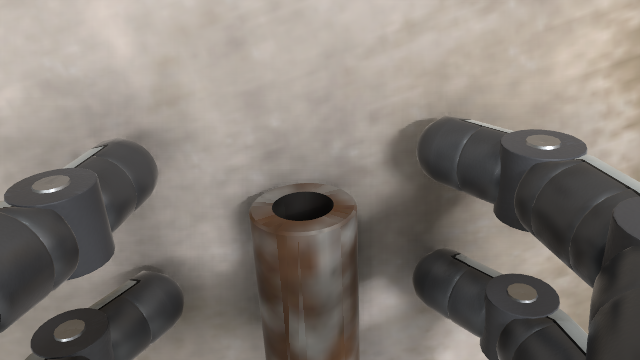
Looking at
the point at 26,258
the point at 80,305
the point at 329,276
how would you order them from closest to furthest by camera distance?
the point at 26,258, the point at 329,276, the point at 80,305

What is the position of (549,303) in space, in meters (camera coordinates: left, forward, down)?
(-0.051, 0.120, 0.027)

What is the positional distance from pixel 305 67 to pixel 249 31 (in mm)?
15

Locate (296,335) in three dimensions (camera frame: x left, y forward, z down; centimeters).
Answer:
(0.6, 13.1, 3.8)

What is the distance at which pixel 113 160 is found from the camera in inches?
4.47

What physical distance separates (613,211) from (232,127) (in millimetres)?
86

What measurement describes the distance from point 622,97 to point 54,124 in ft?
0.464

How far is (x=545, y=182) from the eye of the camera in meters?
0.097

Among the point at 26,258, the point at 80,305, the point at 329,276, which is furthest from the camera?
the point at 80,305

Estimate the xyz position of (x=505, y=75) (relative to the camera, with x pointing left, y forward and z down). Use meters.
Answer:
(-0.046, 0.133, -0.026)

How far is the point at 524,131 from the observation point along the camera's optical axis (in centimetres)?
11.3

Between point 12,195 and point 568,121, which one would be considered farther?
point 568,121

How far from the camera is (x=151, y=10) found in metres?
0.121

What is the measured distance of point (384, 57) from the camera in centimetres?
12.9

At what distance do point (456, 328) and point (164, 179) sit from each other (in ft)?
0.321

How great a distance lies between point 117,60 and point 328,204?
2.37 inches

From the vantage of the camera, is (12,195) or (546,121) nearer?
(12,195)

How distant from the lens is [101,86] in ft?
0.420

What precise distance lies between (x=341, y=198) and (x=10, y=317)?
0.074m

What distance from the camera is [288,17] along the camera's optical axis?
124 millimetres

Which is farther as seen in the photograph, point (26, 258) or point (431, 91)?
point (431, 91)

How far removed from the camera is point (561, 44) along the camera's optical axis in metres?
0.131

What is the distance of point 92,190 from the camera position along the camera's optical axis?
100 mm
